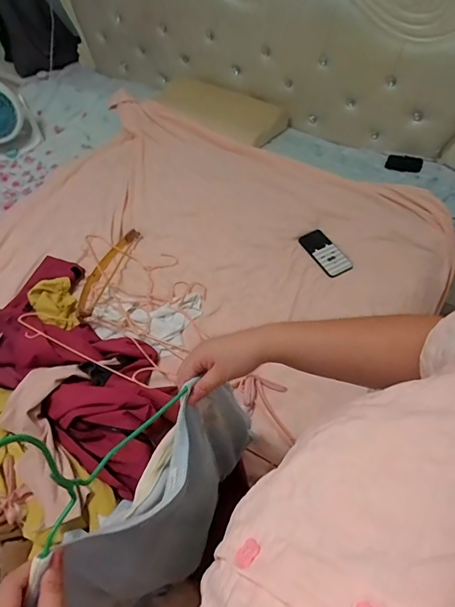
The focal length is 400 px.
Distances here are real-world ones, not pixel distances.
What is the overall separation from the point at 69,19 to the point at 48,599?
1918 mm

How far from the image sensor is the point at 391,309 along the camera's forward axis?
104.7 cm

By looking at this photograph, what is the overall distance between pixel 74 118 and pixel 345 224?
39.61 inches

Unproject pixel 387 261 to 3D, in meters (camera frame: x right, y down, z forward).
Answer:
(0.418, -0.111, 1.057)

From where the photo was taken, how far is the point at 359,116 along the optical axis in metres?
1.234

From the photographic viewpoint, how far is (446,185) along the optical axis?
1.132 m

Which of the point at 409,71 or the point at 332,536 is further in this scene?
the point at 409,71

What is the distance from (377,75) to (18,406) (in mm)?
1242

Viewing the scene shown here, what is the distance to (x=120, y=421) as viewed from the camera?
27.88 inches

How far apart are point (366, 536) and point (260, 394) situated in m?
0.662

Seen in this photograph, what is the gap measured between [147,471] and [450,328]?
0.384 meters

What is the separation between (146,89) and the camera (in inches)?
60.95

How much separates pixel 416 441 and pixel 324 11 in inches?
49.94

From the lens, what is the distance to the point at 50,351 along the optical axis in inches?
32.99

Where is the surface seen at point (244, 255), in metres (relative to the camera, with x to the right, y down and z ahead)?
(0.048, -0.134, 1.107)

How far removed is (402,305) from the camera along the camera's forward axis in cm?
104.9

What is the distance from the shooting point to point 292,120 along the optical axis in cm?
135.4

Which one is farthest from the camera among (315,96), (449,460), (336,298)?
(315,96)

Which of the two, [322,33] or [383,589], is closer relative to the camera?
[383,589]

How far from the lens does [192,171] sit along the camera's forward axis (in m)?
1.219

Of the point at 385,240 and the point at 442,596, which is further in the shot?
the point at 385,240

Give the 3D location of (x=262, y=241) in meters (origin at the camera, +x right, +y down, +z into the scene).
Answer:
(0.098, -0.175, 1.125)

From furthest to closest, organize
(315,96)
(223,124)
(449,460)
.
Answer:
(223,124)
(315,96)
(449,460)
